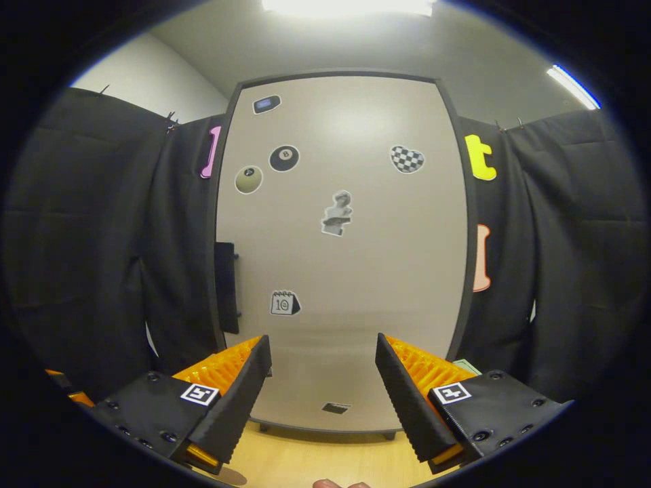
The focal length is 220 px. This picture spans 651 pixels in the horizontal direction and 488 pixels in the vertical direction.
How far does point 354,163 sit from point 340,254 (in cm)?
13.9

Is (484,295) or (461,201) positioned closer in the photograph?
(461,201)

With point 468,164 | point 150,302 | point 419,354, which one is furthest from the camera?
point 150,302

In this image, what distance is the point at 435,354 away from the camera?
25.8cm

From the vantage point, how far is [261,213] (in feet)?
0.935

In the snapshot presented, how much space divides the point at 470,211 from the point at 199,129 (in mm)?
1204

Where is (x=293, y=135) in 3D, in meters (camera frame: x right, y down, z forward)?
(-0.046, -0.180, 0.278)

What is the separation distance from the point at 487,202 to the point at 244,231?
940mm

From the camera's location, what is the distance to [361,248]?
27.1 centimetres

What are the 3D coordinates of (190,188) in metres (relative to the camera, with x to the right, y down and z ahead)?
(-0.621, -0.293, 0.830)

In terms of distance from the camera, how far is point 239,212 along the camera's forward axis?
28.8cm

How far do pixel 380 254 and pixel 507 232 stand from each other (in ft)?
2.598

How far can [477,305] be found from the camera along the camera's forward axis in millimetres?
715

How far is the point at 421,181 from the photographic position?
258mm

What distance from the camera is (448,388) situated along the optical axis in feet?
0.196

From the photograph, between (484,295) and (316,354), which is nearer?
(316,354)

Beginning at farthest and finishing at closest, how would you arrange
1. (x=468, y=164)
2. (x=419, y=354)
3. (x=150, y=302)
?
(x=150, y=302), (x=468, y=164), (x=419, y=354)

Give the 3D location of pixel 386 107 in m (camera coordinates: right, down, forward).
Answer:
(0.093, -0.236, 0.259)

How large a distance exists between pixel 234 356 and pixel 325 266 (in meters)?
0.185

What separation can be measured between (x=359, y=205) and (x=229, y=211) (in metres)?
0.183

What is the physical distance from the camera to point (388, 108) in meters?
0.259

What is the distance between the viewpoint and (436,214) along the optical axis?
256 millimetres

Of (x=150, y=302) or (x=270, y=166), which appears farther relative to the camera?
(x=150, y=302)
